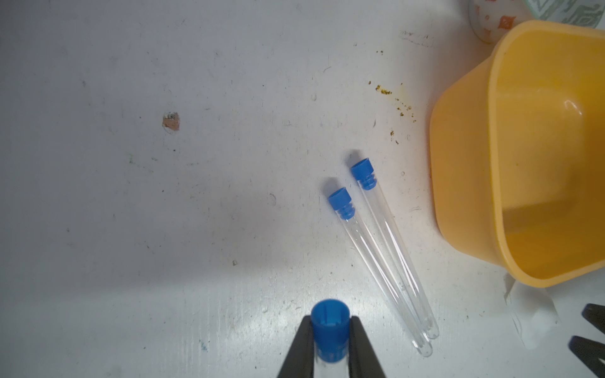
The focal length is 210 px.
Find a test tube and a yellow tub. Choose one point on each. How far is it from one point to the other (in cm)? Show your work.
Test tube: at (362, 169), depth ~ 16.3 cm
Yellow tub: at (517, 121), depth ~ 22.0 cm
Gap across the image ~ 18.2 cm
Depth gap = 22.0 - 16.3 = 5.7 cm
Straight-line distance = sqrt(gap across the image**2 + depth gap**2) = sqrt(18.2**2 + 5.7**2) = 19.1 cm
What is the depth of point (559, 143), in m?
0.241
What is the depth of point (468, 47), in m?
0.204
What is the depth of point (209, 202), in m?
0.144
